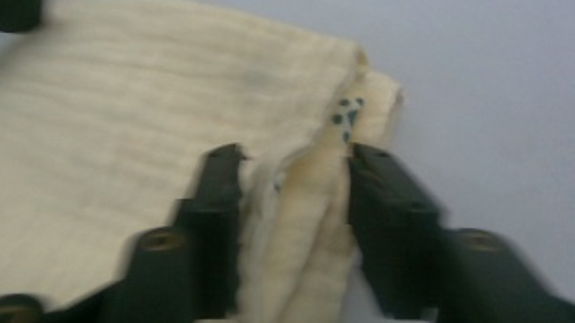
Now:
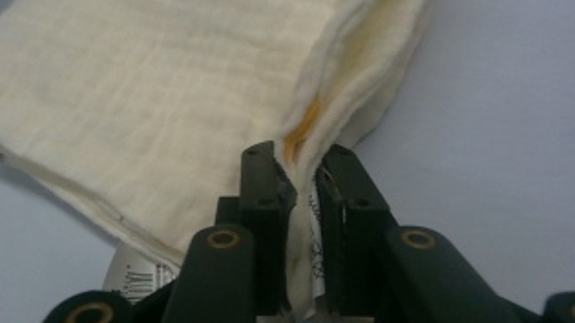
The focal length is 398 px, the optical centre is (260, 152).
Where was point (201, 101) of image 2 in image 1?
hidden
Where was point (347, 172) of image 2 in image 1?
on the gripper
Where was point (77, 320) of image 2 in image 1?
on the gripper
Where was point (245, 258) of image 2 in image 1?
on the gripper
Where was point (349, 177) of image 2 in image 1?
on the gripper
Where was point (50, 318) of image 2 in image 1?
on the gripper
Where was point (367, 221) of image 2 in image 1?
on the gripper
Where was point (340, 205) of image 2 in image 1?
on the gripper
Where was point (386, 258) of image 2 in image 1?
on the gripper
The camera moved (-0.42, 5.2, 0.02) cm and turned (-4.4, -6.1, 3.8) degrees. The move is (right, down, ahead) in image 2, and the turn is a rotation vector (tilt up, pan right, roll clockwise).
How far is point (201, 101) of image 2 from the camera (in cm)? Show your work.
Match in image 1: hidden, so can't triangulate
Depth by eye: about 13.8 cm
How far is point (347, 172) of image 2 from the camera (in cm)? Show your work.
Match in image 1: it moves with the camera, so can't triangulate
Depth by eye: about 8.7 cm
